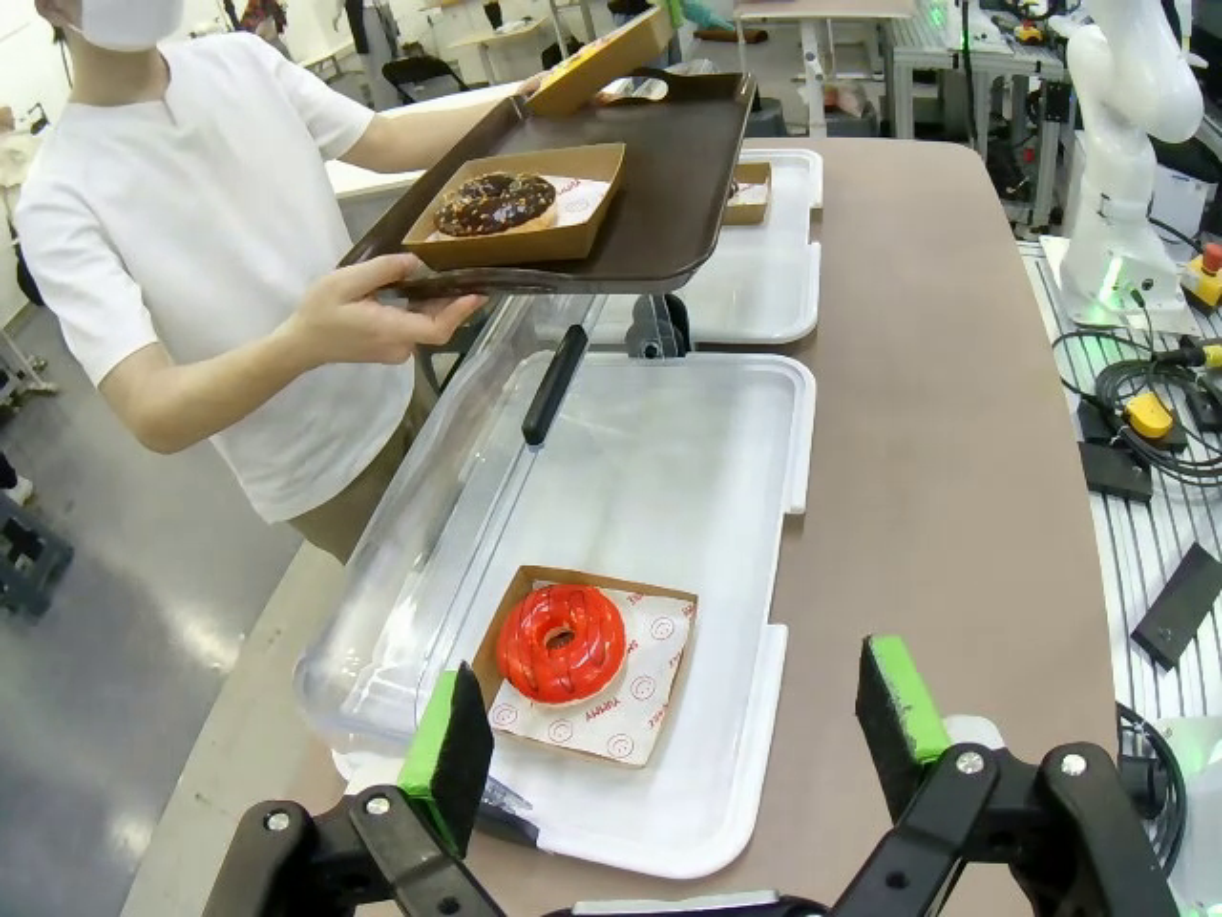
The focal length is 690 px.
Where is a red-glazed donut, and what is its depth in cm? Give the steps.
Pixel: (554, 669)
Edge pixels: (499, 651), (622, 637)
Size in the image = sqrt((622 - 499)**2 + (651 - 637)**2) = 124 px
True size ~ 8.7 cm
Depth = focal length * true size / size in the image = 690 * 8.7 / 124 = 48.4 cm
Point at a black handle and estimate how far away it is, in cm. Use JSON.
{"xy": [554, 386], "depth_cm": 39.8}
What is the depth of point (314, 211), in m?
0.650
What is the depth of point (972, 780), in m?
0.081
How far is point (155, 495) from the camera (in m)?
2.215
